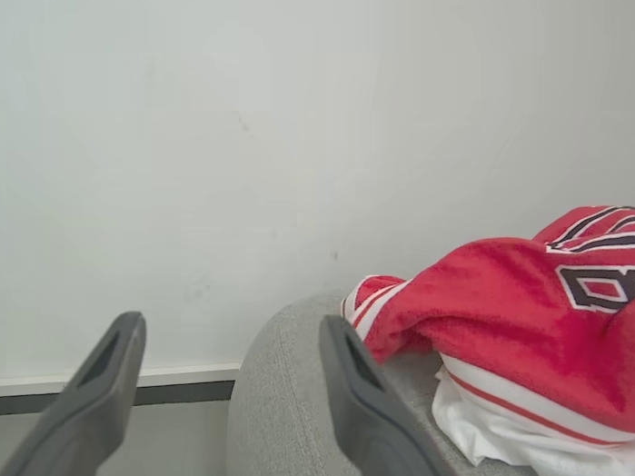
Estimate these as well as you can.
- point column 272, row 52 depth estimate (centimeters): 50.8
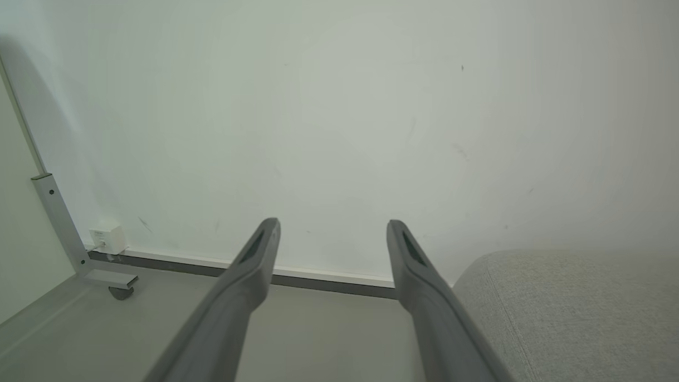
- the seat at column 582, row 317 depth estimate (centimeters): 26.7
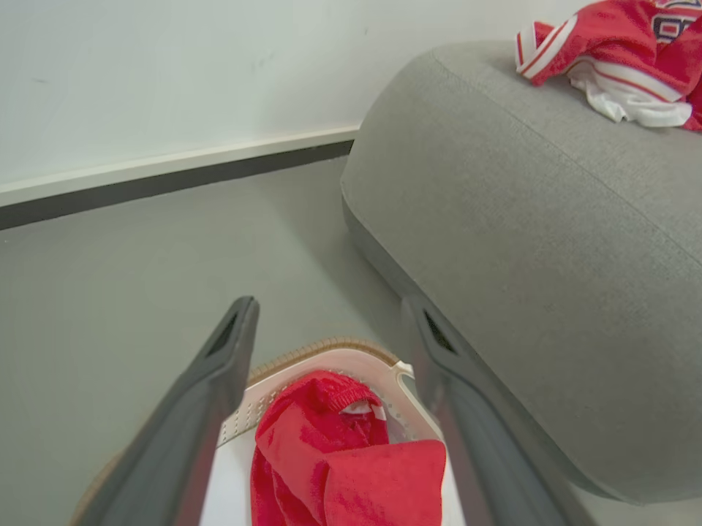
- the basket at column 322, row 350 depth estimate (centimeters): 33.5
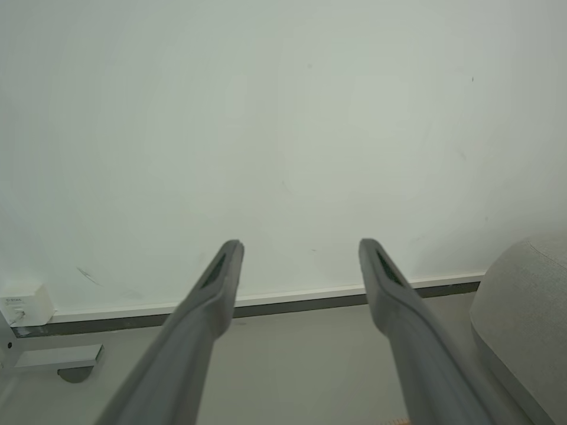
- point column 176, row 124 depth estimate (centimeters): 56.3
